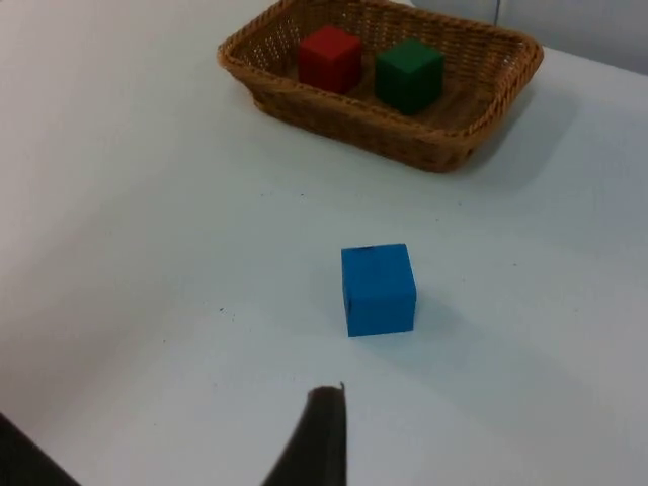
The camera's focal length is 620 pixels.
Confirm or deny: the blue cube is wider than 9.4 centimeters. no
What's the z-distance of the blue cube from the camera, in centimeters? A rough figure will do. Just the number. 44
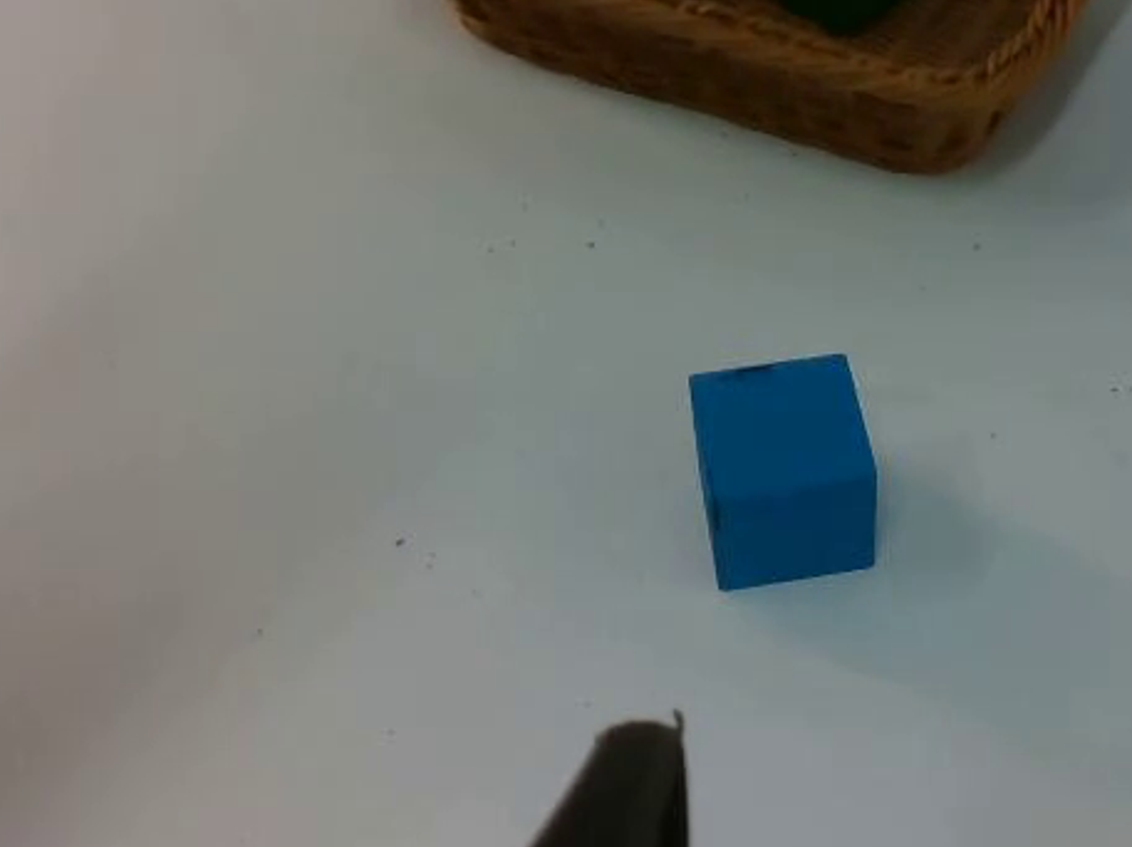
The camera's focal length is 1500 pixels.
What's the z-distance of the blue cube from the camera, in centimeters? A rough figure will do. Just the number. 44
